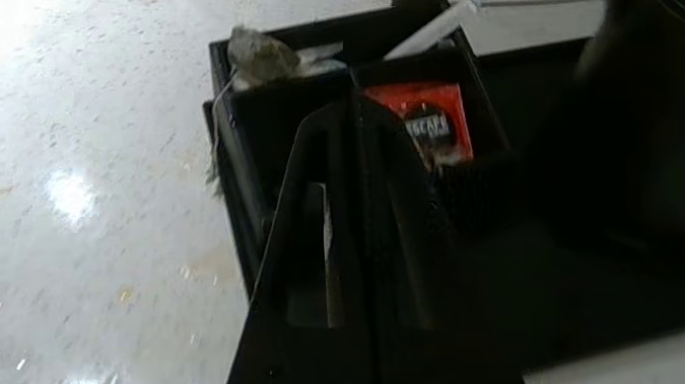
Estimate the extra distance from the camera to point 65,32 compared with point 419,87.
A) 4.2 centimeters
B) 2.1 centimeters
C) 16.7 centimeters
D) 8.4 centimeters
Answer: D
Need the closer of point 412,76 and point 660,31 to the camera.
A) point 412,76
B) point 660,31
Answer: B
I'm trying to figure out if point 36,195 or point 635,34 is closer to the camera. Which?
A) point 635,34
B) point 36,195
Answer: A
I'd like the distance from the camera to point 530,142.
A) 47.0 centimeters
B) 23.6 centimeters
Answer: A
